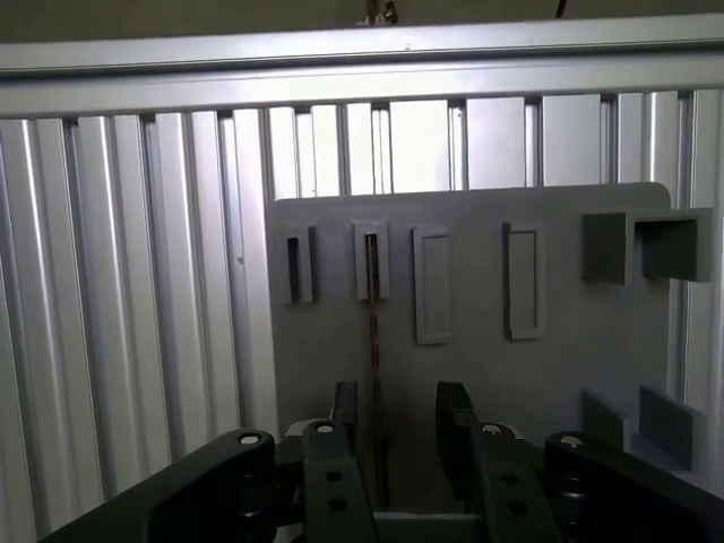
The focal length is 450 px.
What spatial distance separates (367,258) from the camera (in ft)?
0.697

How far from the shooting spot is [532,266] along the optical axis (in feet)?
0.722

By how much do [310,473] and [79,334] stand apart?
0.672ft

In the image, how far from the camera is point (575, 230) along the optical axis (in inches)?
8.84

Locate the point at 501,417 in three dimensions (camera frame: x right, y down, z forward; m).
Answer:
(0.073, 0.075, 0.235)

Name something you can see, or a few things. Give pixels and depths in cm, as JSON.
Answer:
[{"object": "grey holder tray", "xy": [470, 375], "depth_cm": 23.2}]

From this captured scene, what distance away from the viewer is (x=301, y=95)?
0.225m

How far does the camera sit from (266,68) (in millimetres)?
227

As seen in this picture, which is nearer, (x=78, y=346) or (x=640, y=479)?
(x=640, y=479)

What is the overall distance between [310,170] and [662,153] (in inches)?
7.19

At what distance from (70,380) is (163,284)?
0.243 feet

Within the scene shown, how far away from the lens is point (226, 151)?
230mm

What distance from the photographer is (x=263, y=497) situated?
0.102m

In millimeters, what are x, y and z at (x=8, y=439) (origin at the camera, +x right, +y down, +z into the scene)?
(-195, 90, 243)

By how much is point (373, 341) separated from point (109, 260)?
0.145m

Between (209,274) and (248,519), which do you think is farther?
(209,274)

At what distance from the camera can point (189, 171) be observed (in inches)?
9.04
